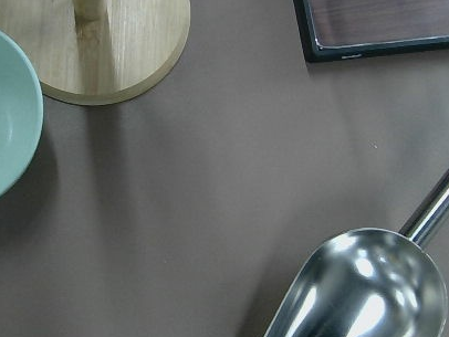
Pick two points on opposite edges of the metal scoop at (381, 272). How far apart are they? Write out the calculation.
Physical size ≈ 8.6 cm
Edge pixels: (343, 234), (440, 331)
Size in the image = √((440 − 343)² + (331 − 234)²) = 137 px
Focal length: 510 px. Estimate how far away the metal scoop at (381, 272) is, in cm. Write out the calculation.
Depth = focal length × physical size ÷ size in the image = 510 × 8.6 ÷ 137 = 32.0 cm
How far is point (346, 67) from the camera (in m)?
0.401
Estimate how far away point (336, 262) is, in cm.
34.4
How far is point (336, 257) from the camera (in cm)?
34.3
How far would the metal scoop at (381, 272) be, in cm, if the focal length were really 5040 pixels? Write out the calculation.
Depth = focal length × physical size ÷ size in the image = 5040 × 8.6 ÷ 137 = 316.4 cm
